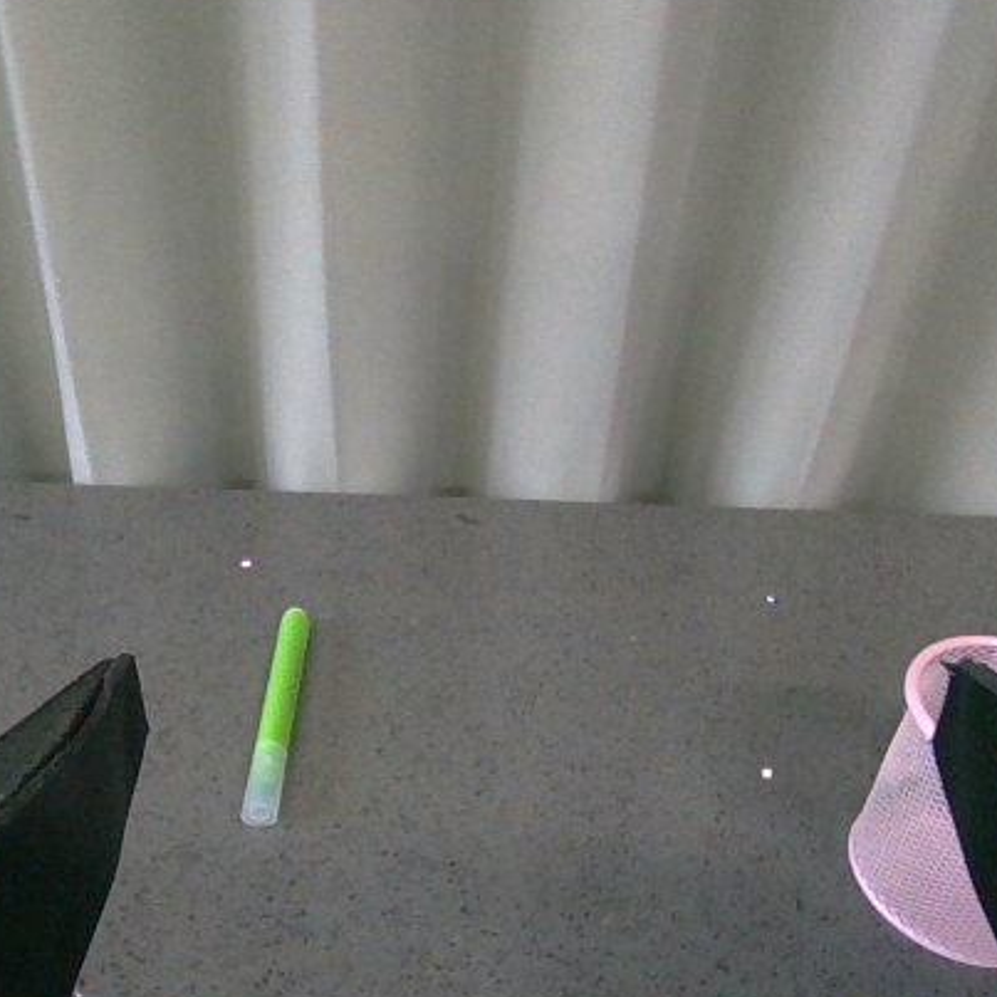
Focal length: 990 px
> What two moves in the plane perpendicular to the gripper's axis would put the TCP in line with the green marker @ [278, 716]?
Left 8.5 centimeters; down 25.9 centimeters
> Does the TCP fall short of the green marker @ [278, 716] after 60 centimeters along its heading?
No
